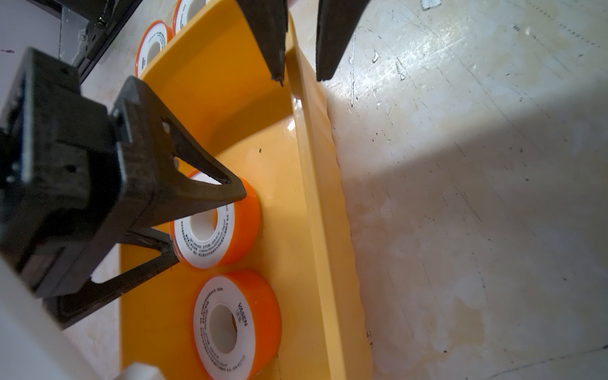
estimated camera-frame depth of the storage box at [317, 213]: 8.2 centimeters.
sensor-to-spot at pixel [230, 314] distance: 17.2 centimeters.
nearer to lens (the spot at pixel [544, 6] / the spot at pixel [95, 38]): The spot at pixel [544, 6].
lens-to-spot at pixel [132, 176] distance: 8.0 centimeters.
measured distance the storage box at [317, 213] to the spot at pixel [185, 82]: 15.4 centimeters.
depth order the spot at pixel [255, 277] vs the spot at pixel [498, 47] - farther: The spot at pixel [255, 277].
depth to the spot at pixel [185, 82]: 17.2 centimeters.
